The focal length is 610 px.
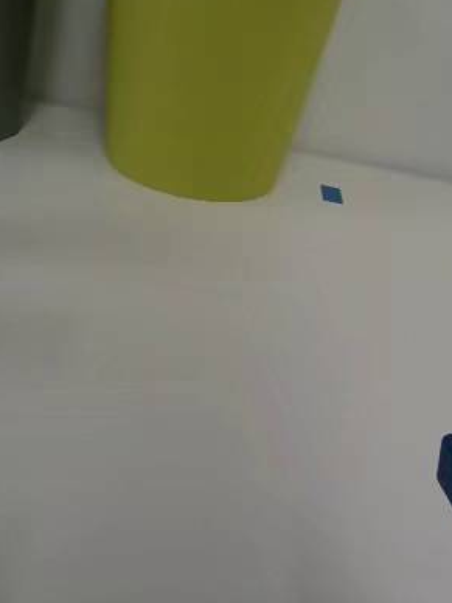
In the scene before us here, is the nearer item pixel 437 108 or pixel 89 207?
pixel 89 207

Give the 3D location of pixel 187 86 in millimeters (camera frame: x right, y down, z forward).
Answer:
(-29, -157, 440)

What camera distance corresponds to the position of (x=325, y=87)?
2.016ft

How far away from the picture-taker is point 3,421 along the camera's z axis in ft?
0.869

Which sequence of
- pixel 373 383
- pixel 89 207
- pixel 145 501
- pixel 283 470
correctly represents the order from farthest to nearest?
1. pixel 89 207
2. pixel 373 383
3. pixel 283 470
4. pixel 145 501

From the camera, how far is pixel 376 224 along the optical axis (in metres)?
0.529

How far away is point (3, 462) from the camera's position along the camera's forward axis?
247 millimetres

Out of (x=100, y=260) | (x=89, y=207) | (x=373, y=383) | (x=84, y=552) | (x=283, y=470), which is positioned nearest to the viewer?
(x=84, y=552)

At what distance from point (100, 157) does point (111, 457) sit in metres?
0.337

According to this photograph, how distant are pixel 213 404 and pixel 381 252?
24.0cm

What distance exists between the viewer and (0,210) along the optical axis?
41.8 centimetres

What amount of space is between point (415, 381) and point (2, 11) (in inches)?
15.70

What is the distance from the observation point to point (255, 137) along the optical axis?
0.476 meters

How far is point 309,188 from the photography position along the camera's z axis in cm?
56.9

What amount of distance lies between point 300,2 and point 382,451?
0.305 meters

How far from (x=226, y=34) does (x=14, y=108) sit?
21.4 centimetres

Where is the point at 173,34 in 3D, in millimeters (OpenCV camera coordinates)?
(-37, -187, 421)

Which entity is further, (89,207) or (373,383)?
(89,207)

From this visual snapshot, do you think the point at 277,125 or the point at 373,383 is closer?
the point at 373,383

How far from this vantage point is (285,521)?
0.252 meters

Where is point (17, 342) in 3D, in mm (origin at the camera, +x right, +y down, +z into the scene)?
(-106, 21, 309)

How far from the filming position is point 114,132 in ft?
1.650

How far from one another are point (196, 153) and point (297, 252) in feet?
0.363
